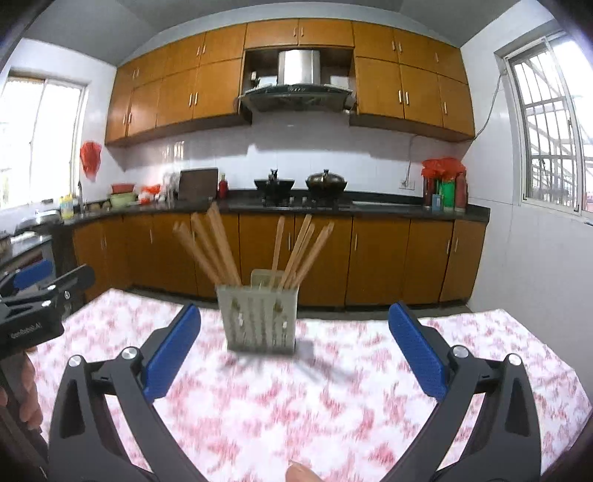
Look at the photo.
Query: I'm trying to tell which is farther from the camera, pixel <237, 141> or pixel <274, 214>.
Result: Pixel <237, 141>.
Query: how far apart pixel <397, 381> and pixel <257, 142>
Result: 6.8 ft.
Query: What's the depth to pixel <380, 195>?
Result: 6.4 ft.
